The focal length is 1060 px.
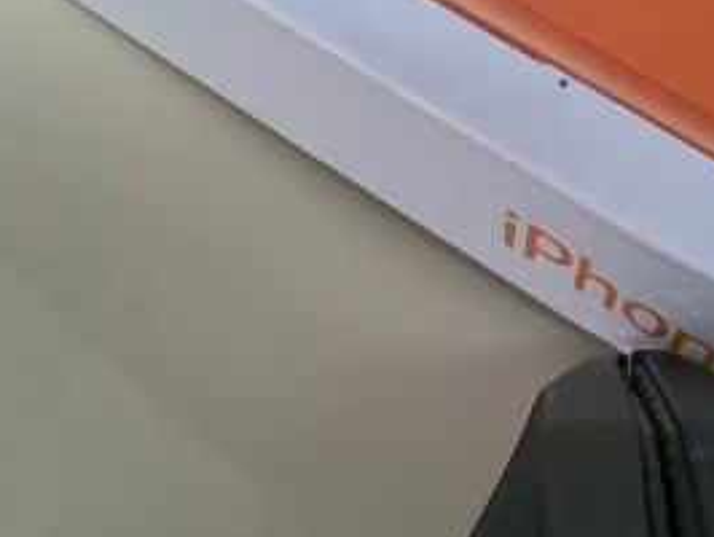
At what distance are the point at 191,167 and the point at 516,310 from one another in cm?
3.8

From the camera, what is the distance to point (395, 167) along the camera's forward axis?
0.100 meters

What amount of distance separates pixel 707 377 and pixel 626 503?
0.022 metres

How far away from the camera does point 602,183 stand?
3.29 inches

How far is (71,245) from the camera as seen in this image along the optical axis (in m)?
0.114

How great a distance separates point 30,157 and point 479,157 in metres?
0.053

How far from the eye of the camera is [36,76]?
123 millimetres

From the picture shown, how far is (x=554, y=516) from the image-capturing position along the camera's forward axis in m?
0.065

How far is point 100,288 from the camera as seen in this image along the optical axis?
112 millimetres

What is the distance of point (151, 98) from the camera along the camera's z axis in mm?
121

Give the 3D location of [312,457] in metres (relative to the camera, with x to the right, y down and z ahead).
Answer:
(-0.004, 0.018, 0.103)

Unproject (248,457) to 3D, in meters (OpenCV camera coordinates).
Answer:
(-0.010, 0.018, 0.103)

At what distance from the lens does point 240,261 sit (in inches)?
4.43

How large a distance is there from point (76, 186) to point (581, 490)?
0.070 meters

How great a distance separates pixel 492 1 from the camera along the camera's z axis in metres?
0.091

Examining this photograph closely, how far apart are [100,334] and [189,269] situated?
11 millimetres

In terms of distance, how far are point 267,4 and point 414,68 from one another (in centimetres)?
1.5

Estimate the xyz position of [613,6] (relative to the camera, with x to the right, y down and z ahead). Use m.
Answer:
(0.022, -0.023, 0.089)
